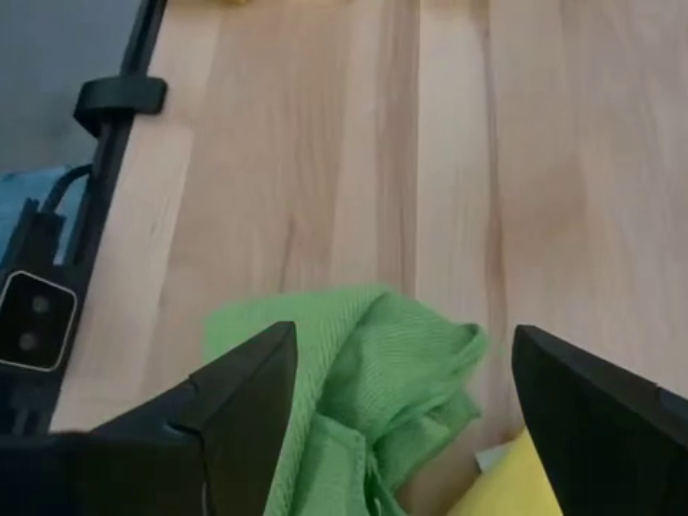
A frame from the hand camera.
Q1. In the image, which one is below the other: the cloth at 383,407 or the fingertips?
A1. The cloth at 383,407

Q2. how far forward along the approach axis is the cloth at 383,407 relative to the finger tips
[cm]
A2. 4.7

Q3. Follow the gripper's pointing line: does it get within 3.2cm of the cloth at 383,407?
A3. No

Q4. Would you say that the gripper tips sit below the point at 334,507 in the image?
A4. No

